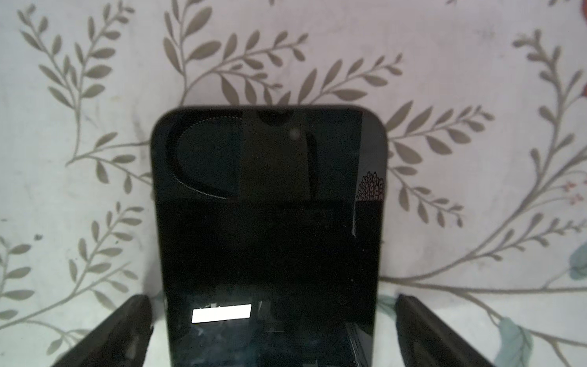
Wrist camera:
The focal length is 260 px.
- In three-dimensional space, how far apart are the surface at (360, 191) and the black phone at (268, 218)?
Options: 1.2 inches | 2.3 inches
- 1.2 inches
- Depth reading at the surface at (288, 30)?
Options: 5.2 inches | 3.1 inches | 1.9 inches | 1.1 inches
- 3.1 inches
- i need the depth for the black phone at (268, 218)
Options: 6.1 inches | 3.5 inches | 10.6 inches
- 3.5 inches
- i need the depth for the surface at (505, 83)
Options: 5.1 inches | 3.5 inches
- 3.5 inches
- Checking: how far is the surface at (14, 307) from my camera right now?
Options: 1.7 inches | 3.7 inches
- 3.7 inches
- From the camera's point of view, is the surface at (115, 0) more than 6 inches away?
Options: No | Yes
- No
